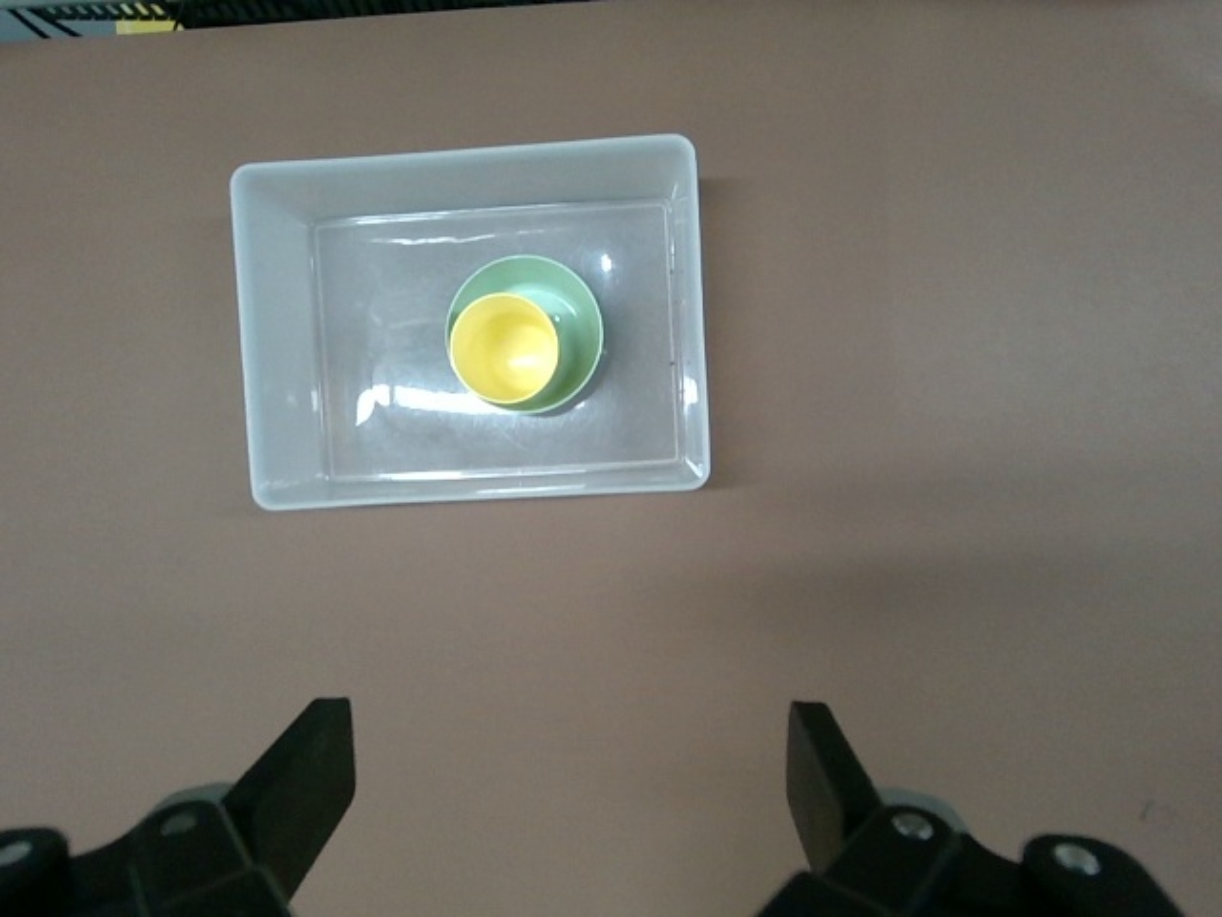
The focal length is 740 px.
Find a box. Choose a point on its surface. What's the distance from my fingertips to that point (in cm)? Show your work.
Where the fingertips would meet: at (570, 746), depth ~ 16.4 cm
Box: at (461, 170), depth ~ 52.1 cm
Ahead = object depth - fingertip depth = 52.1 - 16.4 = 35.7 cm
Right of the fingertips ~ -10.0 cm
Down from the fingertips ~ -27.1 cm
Distance = sqrt(ahead**2 + right**2 + down**2) = sqrt(35.7**2 + (-10.0)**2 + (-27.1)**2) = 45.9 cm
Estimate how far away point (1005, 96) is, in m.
0.58
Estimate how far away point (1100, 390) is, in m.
0.59
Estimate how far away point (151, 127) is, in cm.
60.1
